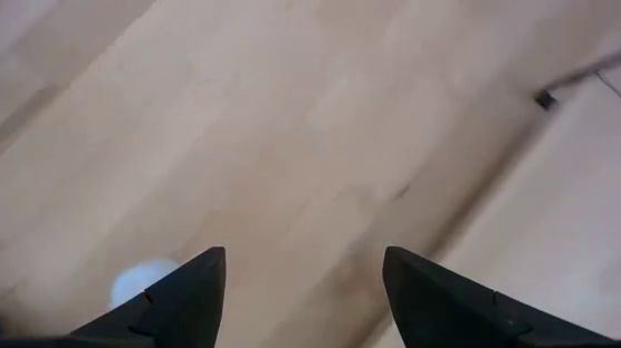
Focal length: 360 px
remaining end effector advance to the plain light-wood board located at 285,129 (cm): 18.5
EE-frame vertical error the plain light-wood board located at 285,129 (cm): 1.4 up
